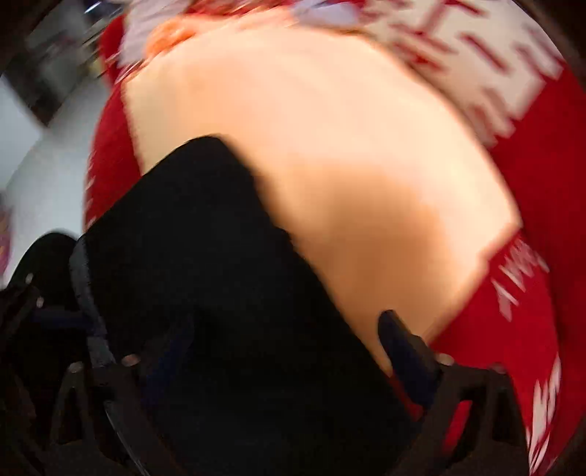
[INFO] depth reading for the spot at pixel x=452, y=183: 0.164m
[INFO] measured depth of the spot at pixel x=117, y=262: 0.118m
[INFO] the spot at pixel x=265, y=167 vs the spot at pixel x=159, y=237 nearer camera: The spot at pixel x=159, y=237
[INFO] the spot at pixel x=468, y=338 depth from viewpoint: 0.121m
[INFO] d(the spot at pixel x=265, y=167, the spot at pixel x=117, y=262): 0.127m
